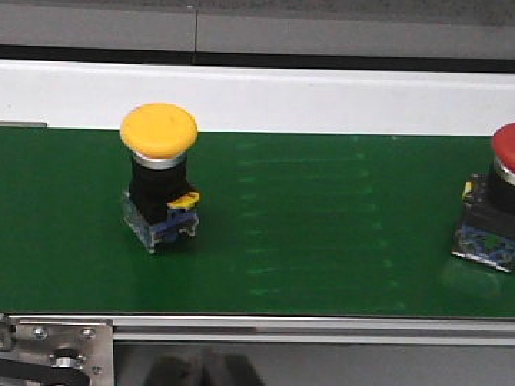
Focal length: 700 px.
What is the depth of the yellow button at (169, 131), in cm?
34.1
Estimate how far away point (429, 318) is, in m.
0.359
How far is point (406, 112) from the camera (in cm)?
59.1
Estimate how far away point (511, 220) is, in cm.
36.7
